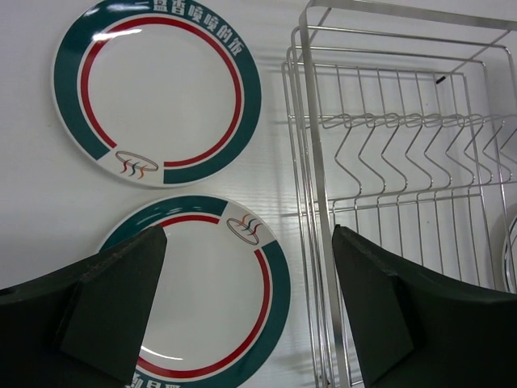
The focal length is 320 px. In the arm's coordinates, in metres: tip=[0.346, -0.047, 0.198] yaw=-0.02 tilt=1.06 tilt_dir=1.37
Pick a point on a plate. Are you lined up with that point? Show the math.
Plate: pixel (157, 82)
Where the gripper would land if lowered vertically: (198, 239)
Gap right in the picture ≈ -0.048 m
Gap up in the picture ≈ 0.160 m
Picture right, in the arm's axes = (cos(yaw), sin(yaw)) = (cos(-0.02), sin(-0.02)) = (1.000, -0.020)
Picture up, in the arm's axes = (-sin(yaw), cos(yaw)) = (0.020, 1.000)
Move = gap right × picture right + gap up × picture up = -0.048 × (1.000, -0.020) + 0.160 × (0.020, 1.000) = (-0.045, 0.161) m
New position = tip + move = (0.346, -0.047) + (-0.045, 0.161) = (0.301, 0.114) m
Length of the move = √((-0.045)² + 0.161²) = 0.167 m
Lined up (within 0.02 m)? 0.167 ≥ 0.02, so no
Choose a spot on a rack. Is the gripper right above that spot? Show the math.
Rack: pixel (402, 108)
Where the gripper would land if lowered vertically: (198, 239)
Gap right in the picture ≈ 0.269 m
Gap up in the picture ≈ 0.176 m
Picture right, in the arm's axes = (cos(yaw), sin(yaw)) = (cos(-0.02), sin(-0.02)) = (1.000, -0.020)
Picture up, in the arm's axes = (-sin(yaw), cos(yaw)) = (0.020, 1.000)
Move = gap right × picture right + gap up × picture up = 0.269 × (1.000, -0.020) + 0.176 × (0.020, 1.000) = (0.273, 0.171) m
New position = tip + move = (0.346, -0.047) + (0.273, 0.171) = (0.619, 0.124) m
Length of the move = √(0.273² + 0.171²) = 0.322 m
Lined up (within 0.02 m)? 0.322 ≥ 0.02, so no
